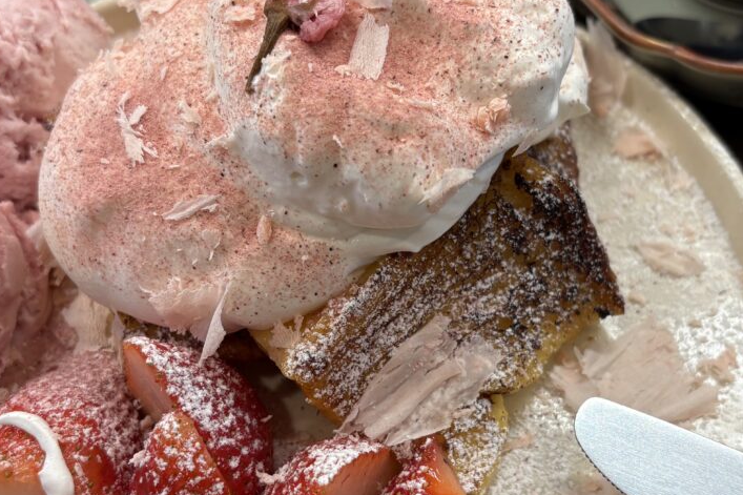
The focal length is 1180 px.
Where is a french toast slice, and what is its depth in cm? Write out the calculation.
Position in the image: (476, 294)
Edge pixels: (309, 399), (592, 222)
Span in pixels = sqrt((592 - 309)^2 + (399 - 222)^2) = 334 px
Physical span ≈ 7.5 cm
Depth = focal length * physical span / span in pixels = 1180 * 7.5 / 334 = 26.5 cm
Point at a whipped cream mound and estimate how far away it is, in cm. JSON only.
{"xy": [304, 110], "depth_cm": 23.2}
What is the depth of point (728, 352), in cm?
27.5
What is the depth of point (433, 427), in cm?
25.1
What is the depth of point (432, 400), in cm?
25.4
